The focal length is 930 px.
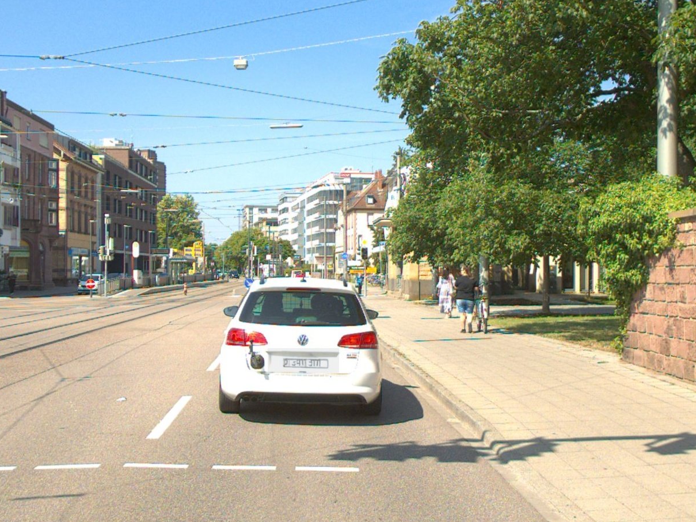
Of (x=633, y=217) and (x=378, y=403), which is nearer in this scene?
(x=378, y=403)

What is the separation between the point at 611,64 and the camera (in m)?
17.8

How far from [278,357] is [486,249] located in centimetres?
2216

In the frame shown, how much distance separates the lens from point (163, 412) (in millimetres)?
9903

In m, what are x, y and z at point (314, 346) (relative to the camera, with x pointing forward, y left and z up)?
(9.37, 0.34, -0.82)

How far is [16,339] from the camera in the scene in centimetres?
2215

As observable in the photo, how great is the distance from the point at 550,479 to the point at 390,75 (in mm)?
12651

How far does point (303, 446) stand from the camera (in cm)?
797

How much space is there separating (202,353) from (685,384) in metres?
9.09

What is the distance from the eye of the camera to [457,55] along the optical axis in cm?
1689

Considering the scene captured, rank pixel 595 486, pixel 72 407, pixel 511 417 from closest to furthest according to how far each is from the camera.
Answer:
pixel 595 486 < pixel 511 417 < pixel 72 407

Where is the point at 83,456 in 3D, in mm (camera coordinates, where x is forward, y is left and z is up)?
(7444, 2142, -1503)

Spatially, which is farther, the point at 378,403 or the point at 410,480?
the point at 378,403

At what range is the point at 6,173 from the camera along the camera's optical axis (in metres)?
72.5

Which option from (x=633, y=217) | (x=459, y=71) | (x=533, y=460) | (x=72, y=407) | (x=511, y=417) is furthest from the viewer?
(x=459, y=71)

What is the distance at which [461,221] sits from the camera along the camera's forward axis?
3099cm

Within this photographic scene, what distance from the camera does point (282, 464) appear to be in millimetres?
7431

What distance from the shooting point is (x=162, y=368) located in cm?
1459

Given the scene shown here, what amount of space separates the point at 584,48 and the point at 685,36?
235cm

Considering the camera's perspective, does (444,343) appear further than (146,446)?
Yes

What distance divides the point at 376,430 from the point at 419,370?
16.5 ft

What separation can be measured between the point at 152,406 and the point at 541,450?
454cm

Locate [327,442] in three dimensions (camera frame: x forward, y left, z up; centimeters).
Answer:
(828, 18, -154)
